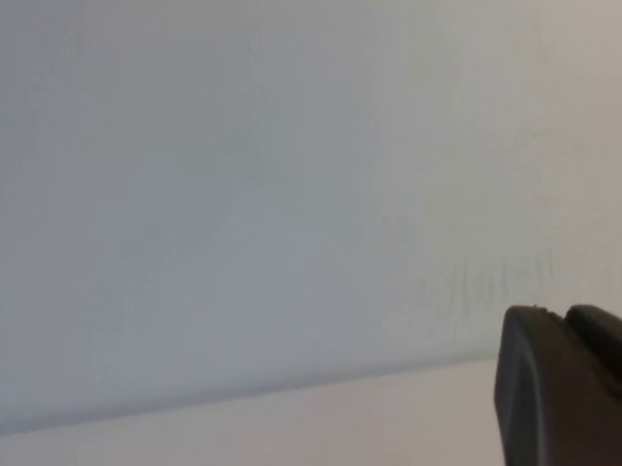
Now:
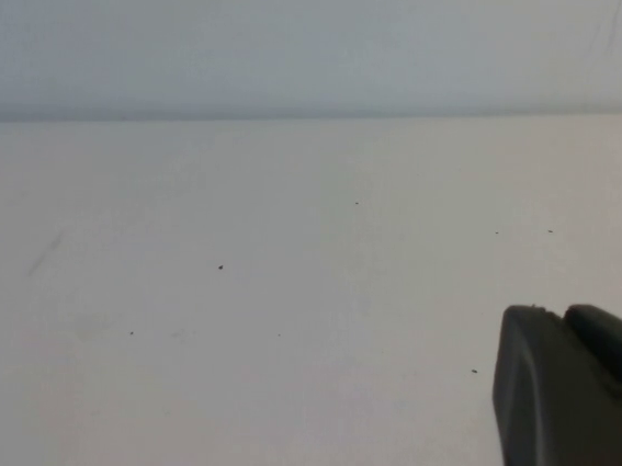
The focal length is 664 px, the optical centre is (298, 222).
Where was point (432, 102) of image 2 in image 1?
[303, 374]
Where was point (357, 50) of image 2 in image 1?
[229, 342]
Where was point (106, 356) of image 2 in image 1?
out of view
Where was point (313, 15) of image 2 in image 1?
[185, 320]
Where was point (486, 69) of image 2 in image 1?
[345, 342]
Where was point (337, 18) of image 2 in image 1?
[207, 319]
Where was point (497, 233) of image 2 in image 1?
out of view
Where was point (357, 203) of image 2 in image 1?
out of view
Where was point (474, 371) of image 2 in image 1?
out of view
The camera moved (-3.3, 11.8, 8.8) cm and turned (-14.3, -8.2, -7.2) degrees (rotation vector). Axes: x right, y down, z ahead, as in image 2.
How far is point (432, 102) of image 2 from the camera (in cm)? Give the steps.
Same point in image 1: (303, 374)
Lens distortion: small
Corrected for the turn = (303, 374) rotated by (14.3, 8.2, 7.2) degrees = (389, 212)
Disparity in y = 212 − 102 = 110 px
Pixels from centre = 212 − 222 = -10 px
Depth = (focal length × move down − pixels from centre × move ahead) / disparity = (664 × 11.8 − (-10) × 8.8) / 110 = (7835.2 − (-88)) / 110 = 7923.2 / 110 = 72.0 cm
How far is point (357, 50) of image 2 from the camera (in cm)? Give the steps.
Same point in image 1: (229, 342)
Lens distortion: small
Corrected for the turn = (229, 342) rotated by (14.3, 8.2, 7.2) degrees = (321, 171)
Disparity in y = 171 − 50 = 121 px
Pixels from centre = 171 − 222 = -51 px
Depth = (focal length × move down − pixels from centre × move ahead) / disparity = (664 × 11.8 − (-51) × 8.8) / 121 = (7835.2 − (-448.8)) / 121 = 8284 / 121 = 68.5 cm
